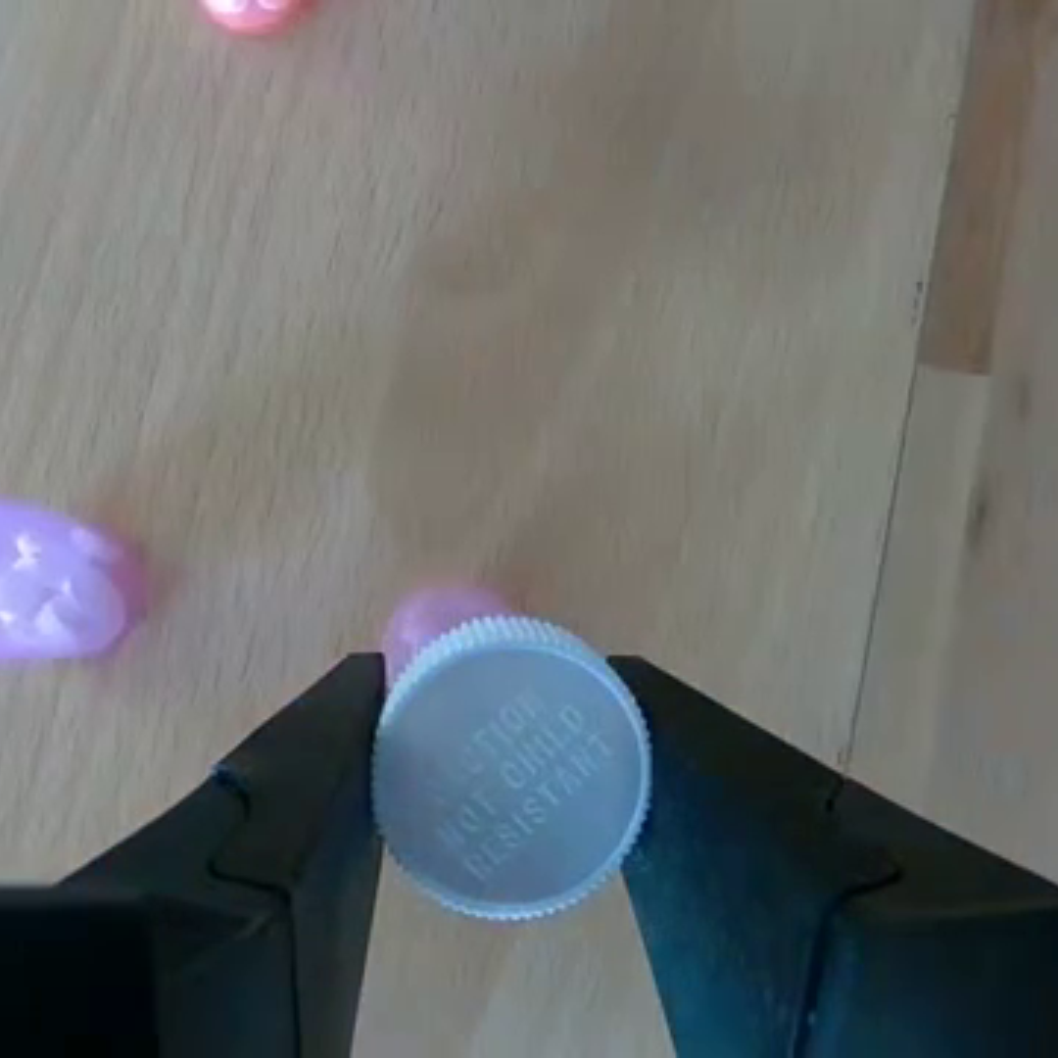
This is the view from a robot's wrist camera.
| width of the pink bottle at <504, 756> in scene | 1.0 in. |
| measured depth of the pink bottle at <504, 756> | 3.4 in. |
